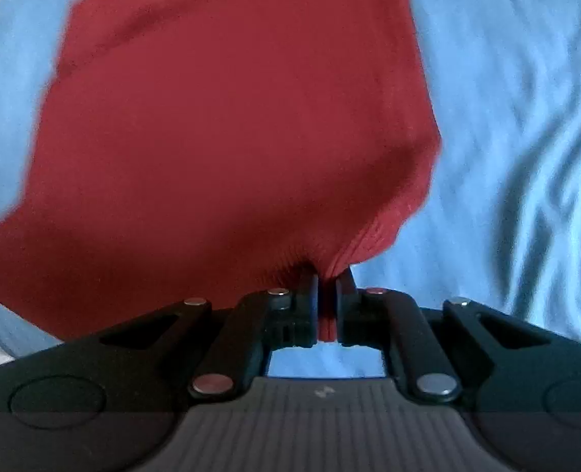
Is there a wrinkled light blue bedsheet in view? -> Yep.
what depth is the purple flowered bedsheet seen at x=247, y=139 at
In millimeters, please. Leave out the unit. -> No purple flowered bedsheet in this image.
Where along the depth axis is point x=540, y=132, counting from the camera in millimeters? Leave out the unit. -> 174
